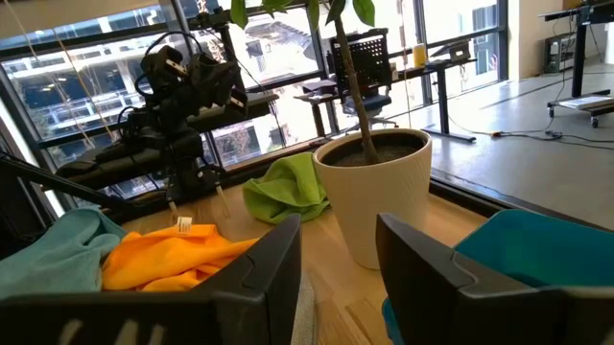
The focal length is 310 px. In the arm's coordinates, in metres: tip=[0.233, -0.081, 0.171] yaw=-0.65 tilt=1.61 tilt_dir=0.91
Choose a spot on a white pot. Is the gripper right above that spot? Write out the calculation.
White pot: at (376, 193)
Going straight down, the gripper lands: below the picture
Offset right in the picture ≈ 0.041 m
Offset up in the picture ≈ 0.193 m
Picture right, in the arm's axes = (cos(yaw), sin(yaw)) = (cos(-0.65), sin(-0.65)) = (0.796, -0.605)
Picture up, in the arm's axes = (-sin(yaw), cos(yaw)) = (0.605, 0.796)
Move = offset right * picture right + offset up * picture up = 0.041 * (0.796, -0.605) + 0.193 * (0.605, 0.796) = (0.149, 0.129) m
New position = tip + move = (0.233, -0.081) + (0.149, 0.129) = (0.382, 0.048) m
Length of the move = sqrt(0.149^2 + 0.129^2) = 0.197 m
Lined up (within 0.02 m)? 0.197 >= 0.02, so no
